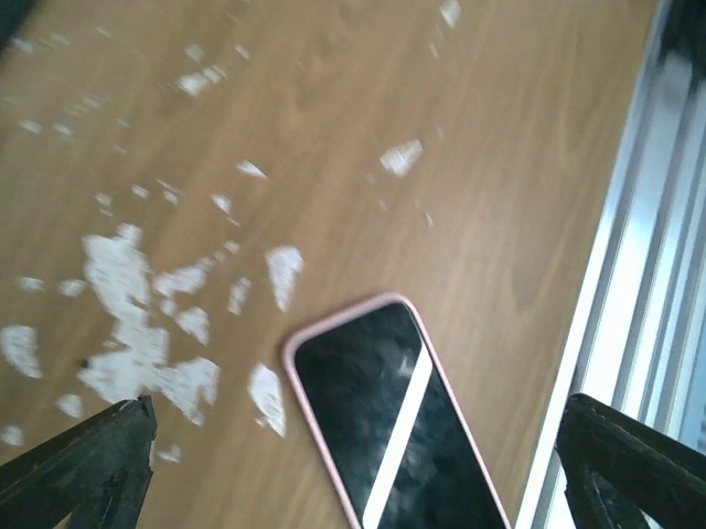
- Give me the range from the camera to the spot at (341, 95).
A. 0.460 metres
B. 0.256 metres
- B. 0.256 metres
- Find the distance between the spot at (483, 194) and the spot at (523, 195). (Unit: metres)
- 0.027 metres
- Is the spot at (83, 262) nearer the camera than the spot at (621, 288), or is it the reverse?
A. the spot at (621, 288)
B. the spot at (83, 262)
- B. the spot at (83, 262)
